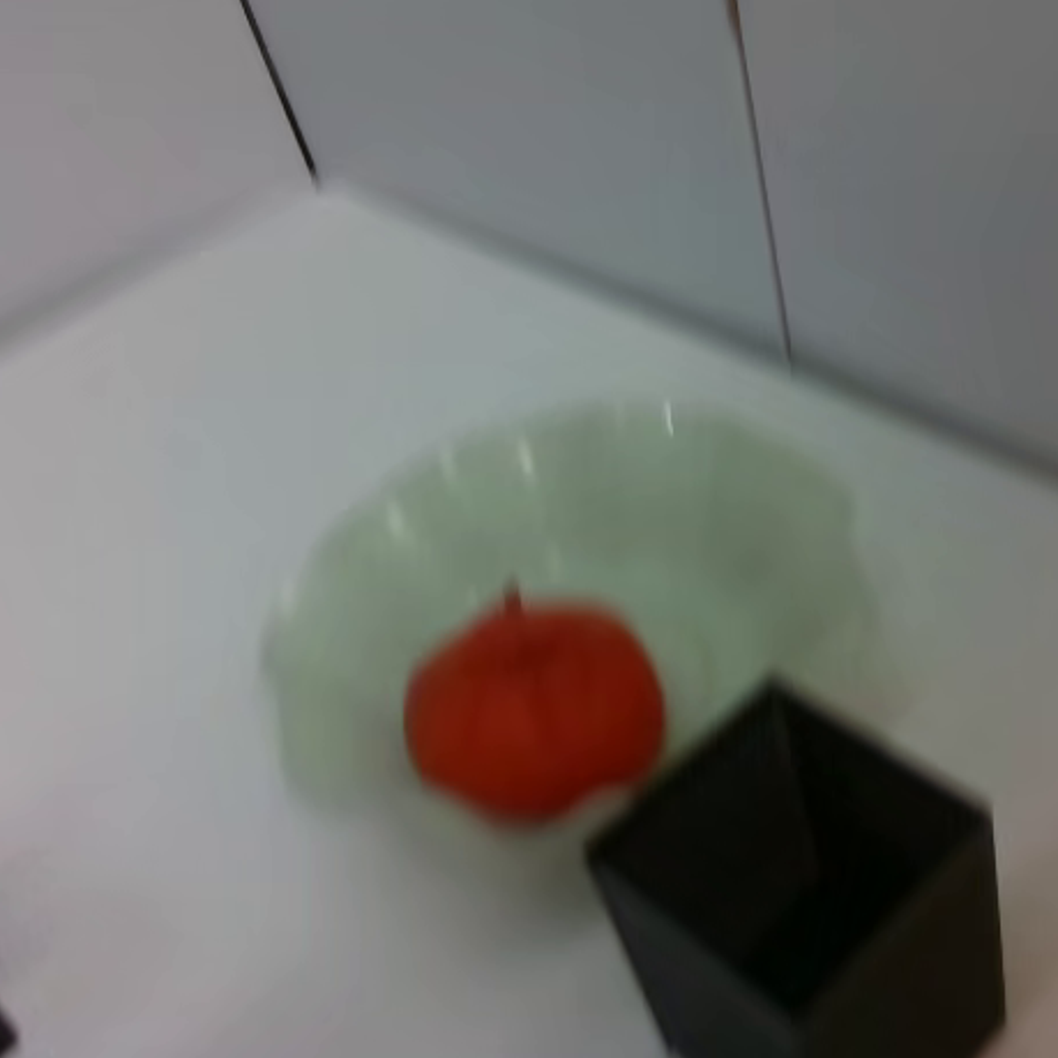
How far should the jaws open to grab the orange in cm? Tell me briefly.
8.2 centimetres wide.

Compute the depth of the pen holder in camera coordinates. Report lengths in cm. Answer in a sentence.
It's 43.4 centimetres away.

